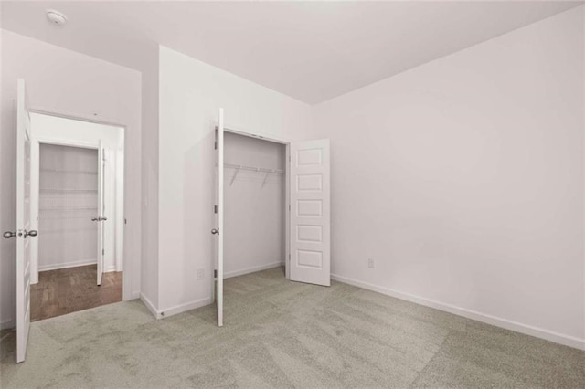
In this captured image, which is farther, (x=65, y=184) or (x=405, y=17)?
(x=65, y=184)

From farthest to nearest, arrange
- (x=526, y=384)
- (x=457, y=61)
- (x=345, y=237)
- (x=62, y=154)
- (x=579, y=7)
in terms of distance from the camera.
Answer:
(x=62, y=154) > (x=345, y=237) > (x=457, y=61) > (x=579, y=7) > (x=526, y=384)

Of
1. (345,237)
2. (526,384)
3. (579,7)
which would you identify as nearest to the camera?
(526,384)

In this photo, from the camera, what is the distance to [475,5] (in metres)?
2.18

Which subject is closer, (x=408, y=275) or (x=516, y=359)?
(x=516, y=359)

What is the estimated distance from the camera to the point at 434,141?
120 inches

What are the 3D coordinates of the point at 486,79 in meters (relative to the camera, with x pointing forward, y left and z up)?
(2.69, -2.01, 1.19)

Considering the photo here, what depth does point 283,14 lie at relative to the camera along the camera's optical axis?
228 cm

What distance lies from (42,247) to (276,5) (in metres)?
5.35

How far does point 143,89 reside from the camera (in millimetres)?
3275

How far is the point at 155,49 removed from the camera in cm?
282

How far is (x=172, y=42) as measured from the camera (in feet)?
8.92

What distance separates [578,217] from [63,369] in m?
4.25

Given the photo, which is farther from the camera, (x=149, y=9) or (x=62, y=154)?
(x=62, y=154)

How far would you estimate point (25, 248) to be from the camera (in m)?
2.10

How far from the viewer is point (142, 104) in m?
3.29

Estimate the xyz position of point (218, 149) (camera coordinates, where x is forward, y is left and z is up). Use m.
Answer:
(2.46, 0.70, 0.43)

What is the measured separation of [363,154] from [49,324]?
405cm

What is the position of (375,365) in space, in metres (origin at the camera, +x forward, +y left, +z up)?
(1.96, -0.63, -1.30)

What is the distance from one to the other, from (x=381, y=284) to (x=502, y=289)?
1.29 metres

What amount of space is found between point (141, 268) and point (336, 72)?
350cm

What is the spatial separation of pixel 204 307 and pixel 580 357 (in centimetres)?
345

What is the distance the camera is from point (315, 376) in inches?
72.4
